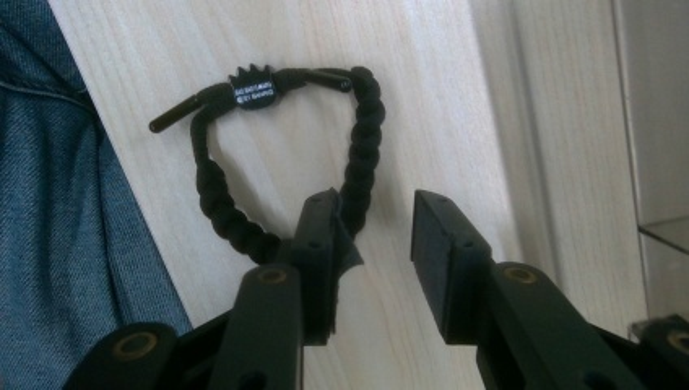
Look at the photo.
Q1. I want to know how far the small lettered clasp @ (252, 90) is from the camera. (Unit: m)
A1. Approx. 0.114 metres.

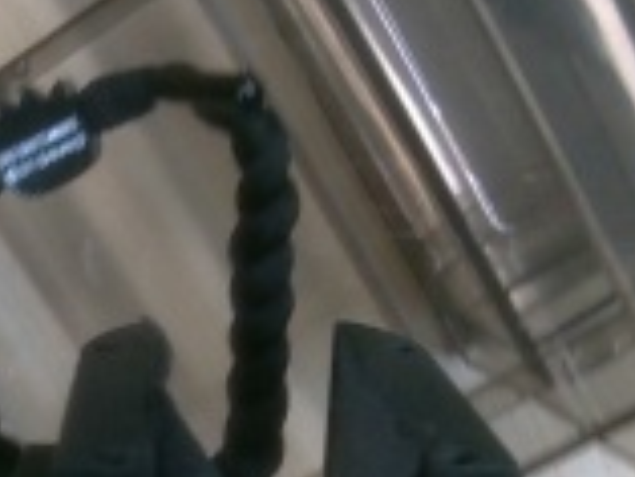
Q2. I want to know how far the surface at (357, 317) is from the camera. (Unit: m)
A2. Approx. 0.168 metres.

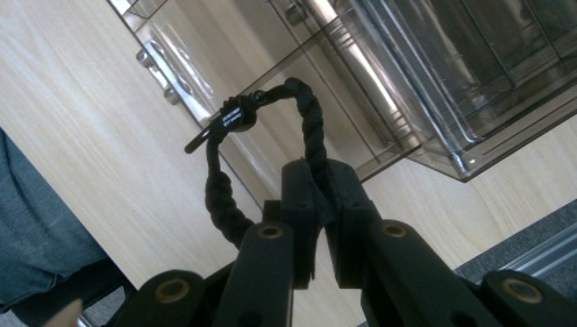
Q3. I want to know how far the small black tag @ (226, 123) is from the camera. (Unit: m)
A3. Approx. 0.126 metres.

